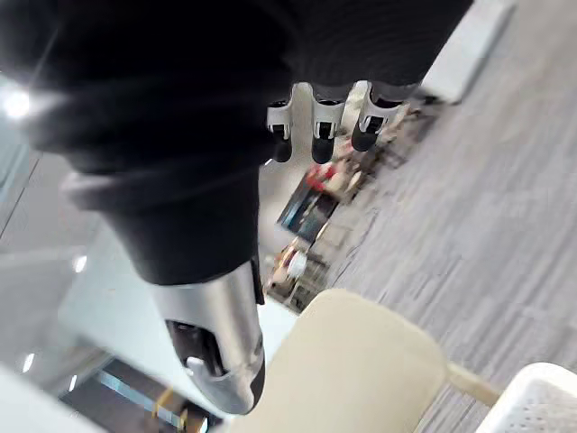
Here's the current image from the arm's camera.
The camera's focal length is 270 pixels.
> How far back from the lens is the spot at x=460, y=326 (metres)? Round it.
1.14
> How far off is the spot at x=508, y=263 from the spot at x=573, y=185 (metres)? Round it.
0.35
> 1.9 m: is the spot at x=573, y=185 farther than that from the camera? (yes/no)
No
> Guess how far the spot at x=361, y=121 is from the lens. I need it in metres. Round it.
0.17
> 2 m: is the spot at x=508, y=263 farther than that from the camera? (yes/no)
No
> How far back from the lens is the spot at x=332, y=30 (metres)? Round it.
0.06
